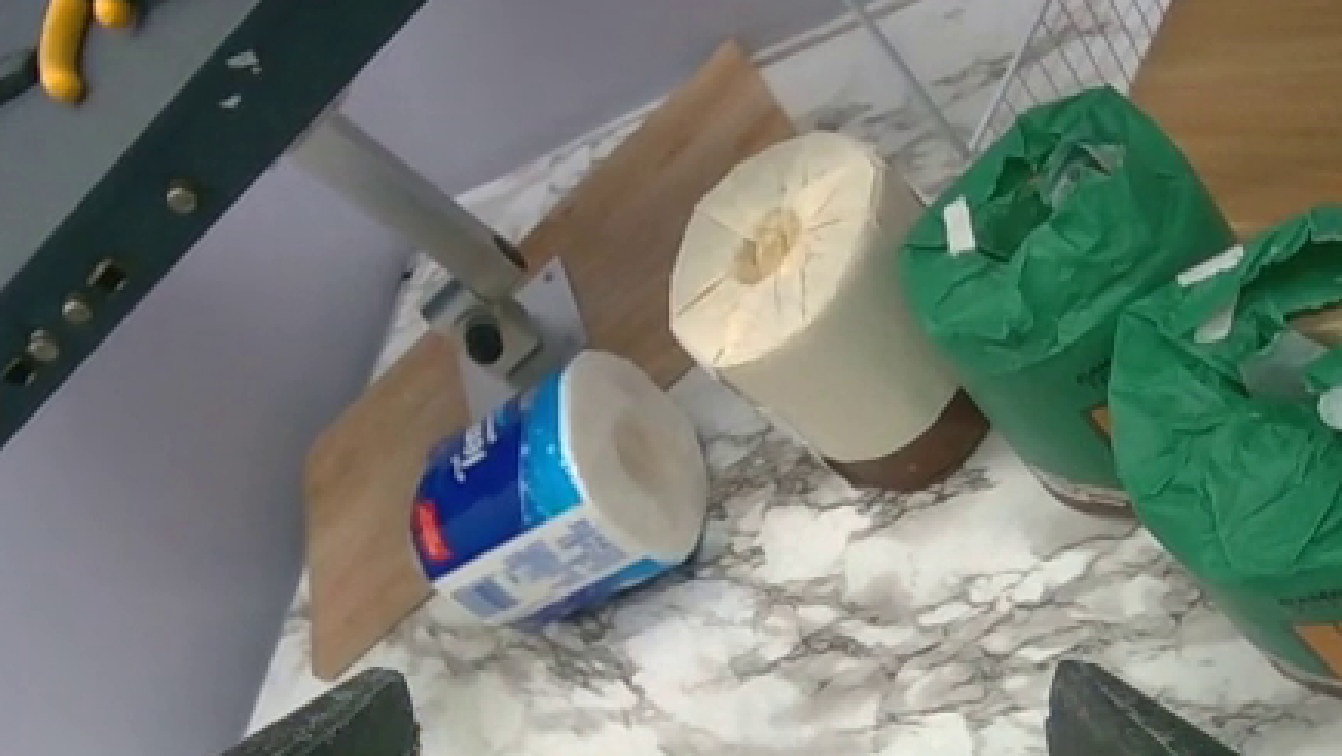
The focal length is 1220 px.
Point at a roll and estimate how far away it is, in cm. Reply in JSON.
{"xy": [791, 310], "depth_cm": 46.7}
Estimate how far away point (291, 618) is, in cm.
84.4
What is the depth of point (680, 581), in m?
0.613
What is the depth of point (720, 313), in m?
0.499
